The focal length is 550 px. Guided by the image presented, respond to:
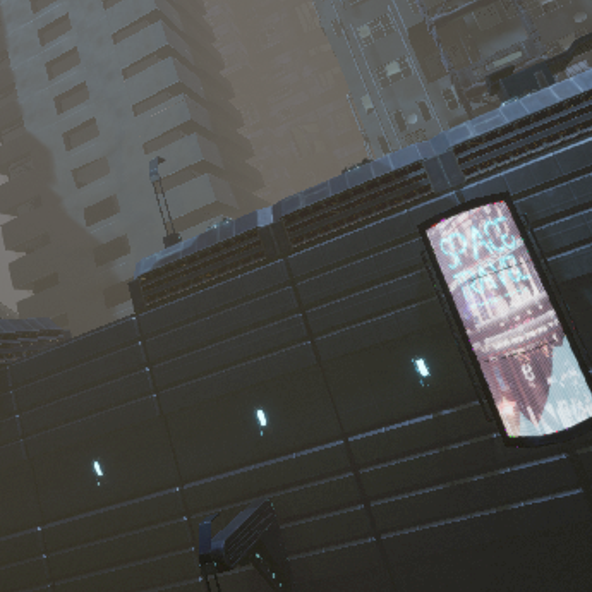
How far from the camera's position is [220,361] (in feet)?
62.4

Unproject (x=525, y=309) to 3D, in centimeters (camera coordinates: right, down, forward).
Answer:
(667, 28, 1636)

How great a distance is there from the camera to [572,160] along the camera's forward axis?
15714mm

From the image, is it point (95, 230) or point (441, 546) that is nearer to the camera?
point (441, 546)

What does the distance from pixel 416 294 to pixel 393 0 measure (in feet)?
71.0

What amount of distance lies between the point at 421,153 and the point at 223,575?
15001 mm

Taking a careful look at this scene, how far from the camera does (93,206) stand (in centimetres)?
3778

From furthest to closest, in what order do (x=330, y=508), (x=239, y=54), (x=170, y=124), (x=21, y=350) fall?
(x=239, y=54) → (x=170, y=124) → (x=21, y=350) → (x=330, y=508)

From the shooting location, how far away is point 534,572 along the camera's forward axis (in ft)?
53.9

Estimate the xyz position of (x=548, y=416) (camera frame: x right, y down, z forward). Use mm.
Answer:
(7059, 3220, 16235)

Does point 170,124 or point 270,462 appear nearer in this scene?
point 270,462

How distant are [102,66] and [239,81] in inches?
1369

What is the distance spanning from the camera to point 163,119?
35.9 metres

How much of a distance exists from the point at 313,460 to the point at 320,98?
5700 cm

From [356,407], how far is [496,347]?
4.63 metres

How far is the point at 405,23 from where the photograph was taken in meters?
29.6

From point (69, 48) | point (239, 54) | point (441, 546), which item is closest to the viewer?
point (441, 546)

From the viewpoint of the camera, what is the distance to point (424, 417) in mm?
17083

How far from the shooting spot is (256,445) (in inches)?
743

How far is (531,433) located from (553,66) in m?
12.4

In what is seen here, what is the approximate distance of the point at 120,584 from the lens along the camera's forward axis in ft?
66.0

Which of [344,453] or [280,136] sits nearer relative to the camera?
[344,453]

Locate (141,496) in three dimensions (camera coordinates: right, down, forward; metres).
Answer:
(-5.42, 6.82, 20.23)
